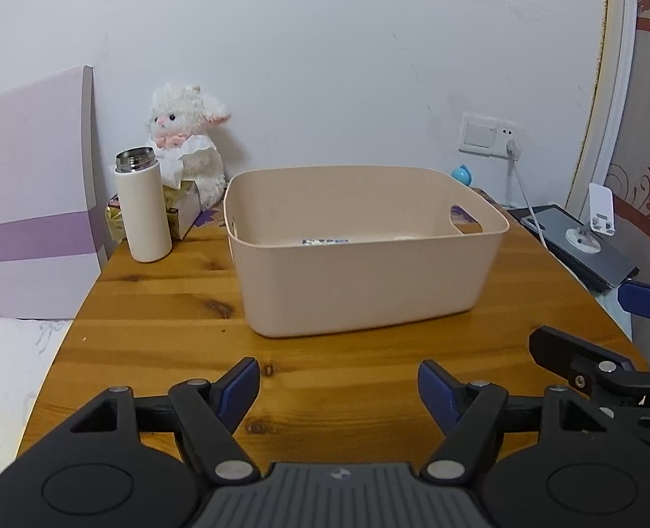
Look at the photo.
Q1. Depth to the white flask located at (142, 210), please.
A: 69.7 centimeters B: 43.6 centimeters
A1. B

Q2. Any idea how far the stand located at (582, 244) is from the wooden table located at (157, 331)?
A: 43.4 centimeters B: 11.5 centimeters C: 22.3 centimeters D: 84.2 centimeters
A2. D

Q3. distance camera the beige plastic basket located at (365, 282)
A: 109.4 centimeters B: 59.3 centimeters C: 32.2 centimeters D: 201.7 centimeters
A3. C

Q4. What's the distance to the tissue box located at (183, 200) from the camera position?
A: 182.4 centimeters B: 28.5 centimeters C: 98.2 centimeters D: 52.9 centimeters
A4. D

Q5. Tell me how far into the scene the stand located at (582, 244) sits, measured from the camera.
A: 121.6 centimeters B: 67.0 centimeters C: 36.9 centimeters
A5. B

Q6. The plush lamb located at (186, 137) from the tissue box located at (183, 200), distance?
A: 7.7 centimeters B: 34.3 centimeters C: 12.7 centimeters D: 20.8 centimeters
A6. C

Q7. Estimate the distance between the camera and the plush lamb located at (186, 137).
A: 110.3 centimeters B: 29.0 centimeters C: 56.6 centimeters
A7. C

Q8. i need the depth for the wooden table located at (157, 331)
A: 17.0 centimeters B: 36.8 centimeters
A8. B

